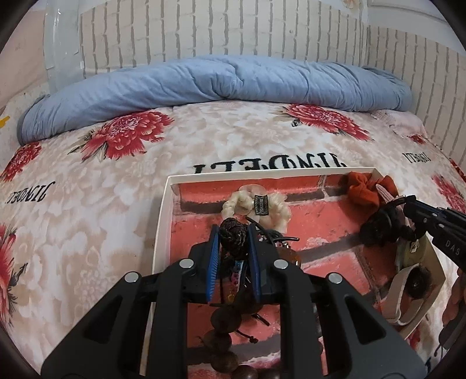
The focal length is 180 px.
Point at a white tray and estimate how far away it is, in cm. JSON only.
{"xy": [166, 221], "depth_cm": 16.9}
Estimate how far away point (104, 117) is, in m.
0.447
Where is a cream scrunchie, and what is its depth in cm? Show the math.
Location: (256, 209)
Opposite edges: (229, 199), (290, 213)
Span in pixels = sqrt((290 - 229)^2 + (213 - 199)^2) = 63 px
True span ≈ 6.5 cm
Depth = focal length * true span / span in pixels = 180 * 6.5 / 63 = 18.6 cm
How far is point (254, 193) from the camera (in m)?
0.204
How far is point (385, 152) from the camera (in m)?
0.353
